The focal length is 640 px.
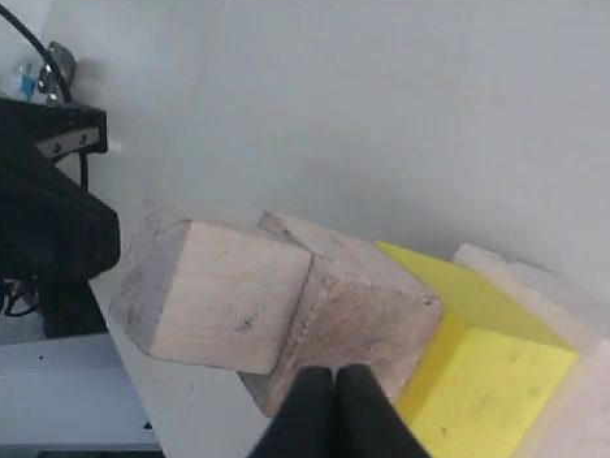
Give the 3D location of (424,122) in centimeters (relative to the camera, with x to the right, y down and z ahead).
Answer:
(8.4, -7.4, 44.8)

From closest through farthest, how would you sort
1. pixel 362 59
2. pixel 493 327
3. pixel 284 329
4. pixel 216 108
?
1. pixel 284 329
2. pixel 493 327
3. pixel 362 59
4. pixel 216 108

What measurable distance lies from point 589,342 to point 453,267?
0.058 m

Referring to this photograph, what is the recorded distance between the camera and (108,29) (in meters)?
1.277

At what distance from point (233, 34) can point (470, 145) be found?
17.38 inches

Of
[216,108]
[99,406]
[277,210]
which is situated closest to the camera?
[277,210]

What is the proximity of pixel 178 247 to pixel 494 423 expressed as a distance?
13.6cm

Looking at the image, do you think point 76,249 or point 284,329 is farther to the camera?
point 76,249

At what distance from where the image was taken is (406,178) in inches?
17.70

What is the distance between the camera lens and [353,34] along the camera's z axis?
55.2 cm

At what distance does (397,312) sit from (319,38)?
45.2 centimetres

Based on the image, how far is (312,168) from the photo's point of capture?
0.554m

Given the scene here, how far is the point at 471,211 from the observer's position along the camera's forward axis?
39.3 centimetres

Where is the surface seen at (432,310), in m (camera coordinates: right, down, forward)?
(0.041, 0.026, 0.203)

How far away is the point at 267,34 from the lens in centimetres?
69.2

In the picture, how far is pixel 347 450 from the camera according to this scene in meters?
0.091

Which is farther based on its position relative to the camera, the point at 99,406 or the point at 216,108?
the point at 99,406

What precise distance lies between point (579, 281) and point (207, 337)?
22.3 cm

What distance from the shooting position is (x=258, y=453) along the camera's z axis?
3.37 inches

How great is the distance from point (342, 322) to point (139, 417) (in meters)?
1.315

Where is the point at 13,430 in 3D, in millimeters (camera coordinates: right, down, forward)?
(-601, 415, 1354)

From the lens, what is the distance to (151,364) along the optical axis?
2.359ft

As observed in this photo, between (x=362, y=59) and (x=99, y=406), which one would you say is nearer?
(x=362, y=59)
